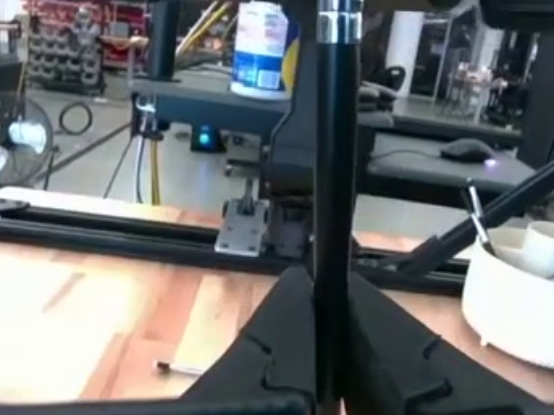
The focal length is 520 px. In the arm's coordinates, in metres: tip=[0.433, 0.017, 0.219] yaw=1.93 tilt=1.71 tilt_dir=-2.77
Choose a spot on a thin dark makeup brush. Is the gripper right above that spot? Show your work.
Thin dark makeup brush: at (330, 102)
Where the gripper would land: below the picture
Gap right in the picture ≈ -0.008 m
Gap up in the picture ≈ -0.015 m (measured in the arm's xy plane; from this camera angle, the point appears above the landing spot)
Picture right, in the arm's axes = (cos(yaw), sin(yaw)) = (cos(1.93), sin(1.93)) = (-0.352, 0.936)
Picture up, in the arm's axes = (-sin(yaw), cos(yaw)) = (-0.936, -0.352)
Move = gap right × picture right + gap up × picture up = -0.008 × (-0.352, 0.936) + (-0.015) × (-0.936, -0.352) = (0.017, -0.002) m
New position = tip + move = (0.433, 0.017) + (0.017, -0.002) = (0.450, 0.015) m
Distance to move = √(0.017² + (-0.002)²) = 0.017 m
Lined up (within 0.02 m)? 0.017 < 0.02, so yes
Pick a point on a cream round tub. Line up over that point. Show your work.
Cream round tub: at (553, 304)
Where the gripper would land: below the picture
Gap right in the picture ≈ 0.230 m
Gap up in the picture ≈ 0.305 m
Picture right, in the arm's axes = (cos(yaw), sin(yaw)) = (cos(1.93), sin(1.93)) = (-0.352, 0.936)
Picture up, in the arm's axes = (-sin(yaw), cos(yaw)) = (-0.936, -0.352)
Move = gap right × picture right + gap up × picture up = 0.230 × (-0.352, 0.936) + 0.305 × (-0.936, -0.352) = (-0.366, 0.108) m
New position = tip + move = (0.433, 0.017) + (-0.366, 0.108) = (0.067, 0.125) m
Distance to move = √((-0.366)² + 0.108²) = 0.382 m
Lined up before the move (within 0.02 m)? 0.382 ≥ 0.02, so no
